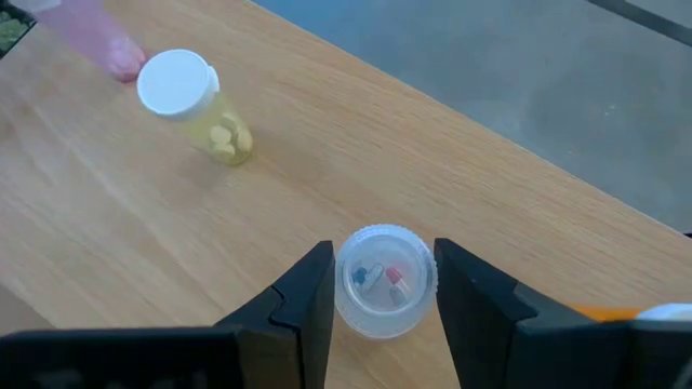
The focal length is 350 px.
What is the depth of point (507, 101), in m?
1.10
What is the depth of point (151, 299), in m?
0.17
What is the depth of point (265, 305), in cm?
6.6
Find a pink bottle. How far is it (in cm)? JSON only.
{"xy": [80, 21], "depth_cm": 15.3}
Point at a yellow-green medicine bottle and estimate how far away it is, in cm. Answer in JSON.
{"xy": [178, 91], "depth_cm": 12.3}
